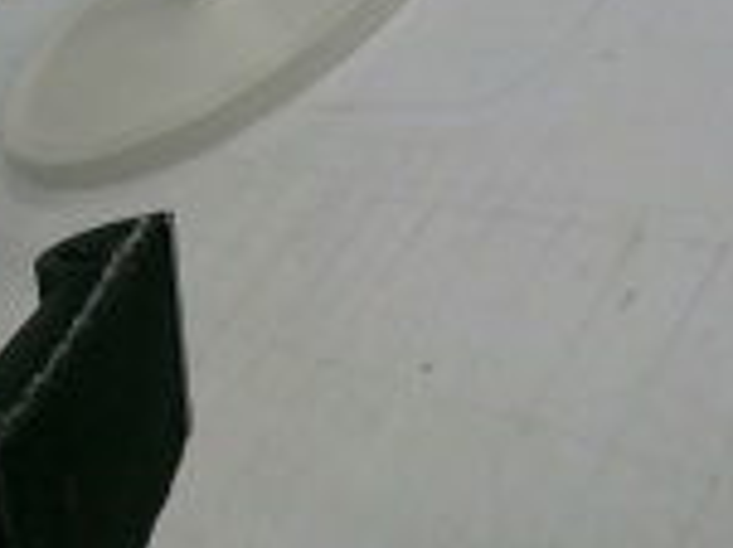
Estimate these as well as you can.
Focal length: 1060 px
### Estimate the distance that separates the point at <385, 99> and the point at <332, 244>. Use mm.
59 millimetres

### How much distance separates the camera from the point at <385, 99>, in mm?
306 millimetres

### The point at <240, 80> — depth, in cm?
33.9 centimetres

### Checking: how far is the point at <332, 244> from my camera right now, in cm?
26.9 centimetres

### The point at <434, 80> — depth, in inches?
11.8 inches

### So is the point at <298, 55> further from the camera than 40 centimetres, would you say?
no

